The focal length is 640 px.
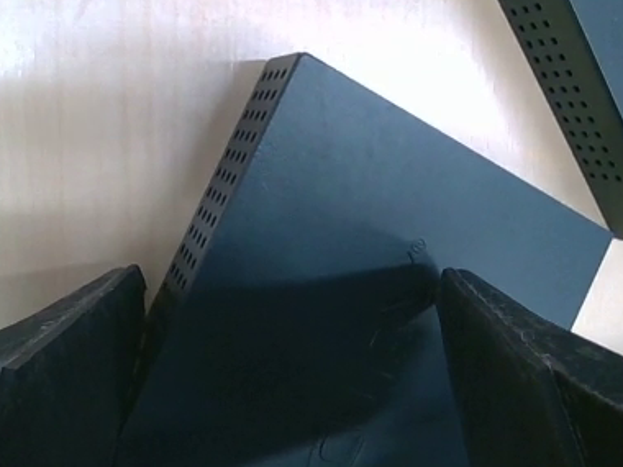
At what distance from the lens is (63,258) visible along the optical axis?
147mm

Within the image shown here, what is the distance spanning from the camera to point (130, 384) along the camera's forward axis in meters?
0.142

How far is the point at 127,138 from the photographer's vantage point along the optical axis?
0.147 m

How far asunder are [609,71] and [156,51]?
11.2 cm

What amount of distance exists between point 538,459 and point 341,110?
0.079m

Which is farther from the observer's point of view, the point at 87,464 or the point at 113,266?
the point at 113,266

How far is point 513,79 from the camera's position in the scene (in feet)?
0.589

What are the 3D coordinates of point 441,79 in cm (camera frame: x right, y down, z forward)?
(3.5, -4.2, 17.2)

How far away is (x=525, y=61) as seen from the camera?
0.589 ft

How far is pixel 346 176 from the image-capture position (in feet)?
0.458

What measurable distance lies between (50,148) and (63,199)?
12 millimetres

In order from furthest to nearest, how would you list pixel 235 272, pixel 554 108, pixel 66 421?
pixel 554 108 > pixel 235 272 > pixel 66 421

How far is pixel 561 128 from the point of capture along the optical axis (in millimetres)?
187

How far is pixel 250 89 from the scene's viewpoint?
6.08 inches

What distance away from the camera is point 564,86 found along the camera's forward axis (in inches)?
6.84

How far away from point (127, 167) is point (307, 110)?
45 millimetres

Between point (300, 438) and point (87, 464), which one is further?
point (300, 438)

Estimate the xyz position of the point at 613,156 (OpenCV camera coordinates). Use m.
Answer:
(0.084, -0.021, 0.176)

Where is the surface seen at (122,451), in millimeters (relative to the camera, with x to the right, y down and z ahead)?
(-39, 45, 134)

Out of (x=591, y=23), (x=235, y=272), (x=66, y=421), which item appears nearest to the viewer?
(x=66, y=421)

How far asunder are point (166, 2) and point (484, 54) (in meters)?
0.086

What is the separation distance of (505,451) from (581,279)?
3.07 inches

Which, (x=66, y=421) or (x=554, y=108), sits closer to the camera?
(x=66, y=421)
